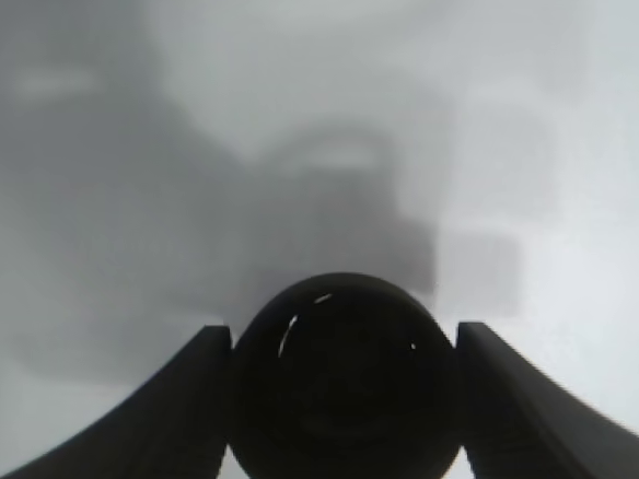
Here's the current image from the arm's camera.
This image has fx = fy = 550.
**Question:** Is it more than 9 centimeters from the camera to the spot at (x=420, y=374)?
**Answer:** yes

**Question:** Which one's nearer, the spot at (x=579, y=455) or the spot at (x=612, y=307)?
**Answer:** spot at (x=579, y=455)

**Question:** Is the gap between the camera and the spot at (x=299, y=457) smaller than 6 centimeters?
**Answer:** no

